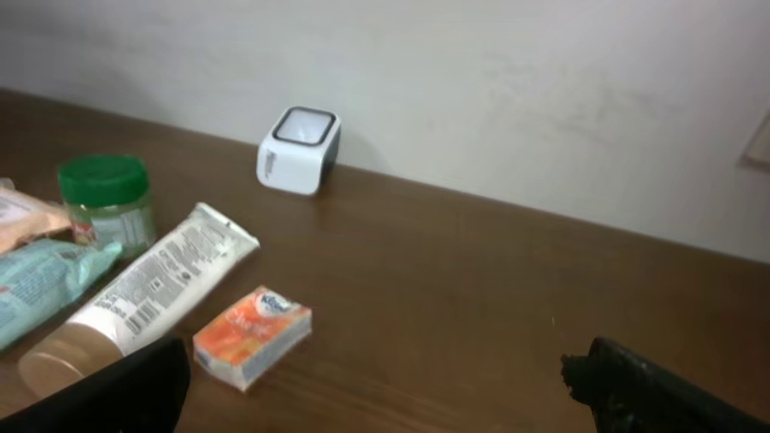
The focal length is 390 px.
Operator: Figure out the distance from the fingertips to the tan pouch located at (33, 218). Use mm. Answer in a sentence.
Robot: I'd put it at 436mm.
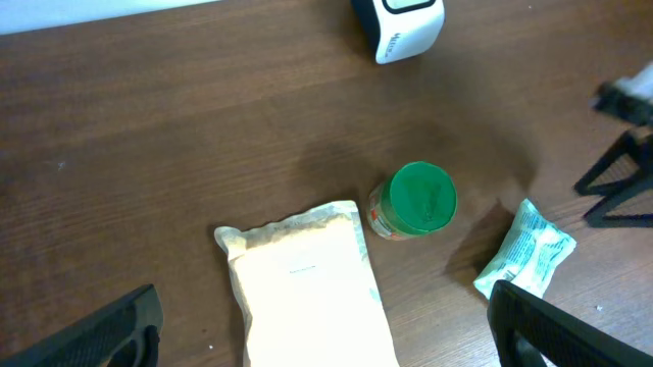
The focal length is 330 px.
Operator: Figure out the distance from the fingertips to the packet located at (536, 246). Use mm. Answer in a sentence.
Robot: I'd put it at 346mm.
